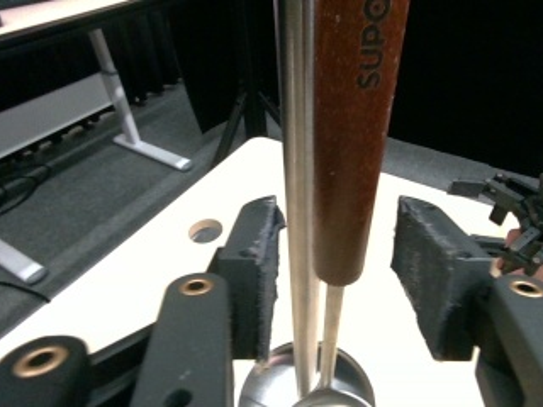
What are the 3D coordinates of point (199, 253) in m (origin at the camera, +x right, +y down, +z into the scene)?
(-0.096, 0.068, 0.507)

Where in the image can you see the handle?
(357, 128)

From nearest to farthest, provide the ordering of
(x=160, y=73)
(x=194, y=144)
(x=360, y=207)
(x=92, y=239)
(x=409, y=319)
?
(x=360, y=207)
(x=409, y=319)
(x=92, y=239)
(x=194, y=144)
(x=160, y=73)

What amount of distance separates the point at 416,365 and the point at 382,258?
5.67 inches

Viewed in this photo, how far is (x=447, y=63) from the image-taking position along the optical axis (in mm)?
1338

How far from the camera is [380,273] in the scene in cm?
45.9

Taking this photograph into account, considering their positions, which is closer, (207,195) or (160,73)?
(207,195)

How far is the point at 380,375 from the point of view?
1.191ft

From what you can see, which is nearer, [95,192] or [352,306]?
[352,306]

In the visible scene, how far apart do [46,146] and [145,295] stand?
1.968m

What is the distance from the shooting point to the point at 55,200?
172.4 cm

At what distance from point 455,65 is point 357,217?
1.494 meters

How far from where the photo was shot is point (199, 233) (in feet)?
1.764

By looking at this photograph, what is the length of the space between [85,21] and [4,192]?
1086 millimetres

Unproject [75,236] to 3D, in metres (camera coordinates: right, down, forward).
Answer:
(-0.781, 0.133, 1.542)

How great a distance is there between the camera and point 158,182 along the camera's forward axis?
1775 millimetres

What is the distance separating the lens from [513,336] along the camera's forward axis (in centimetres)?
5.7

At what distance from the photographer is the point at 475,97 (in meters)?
1.346
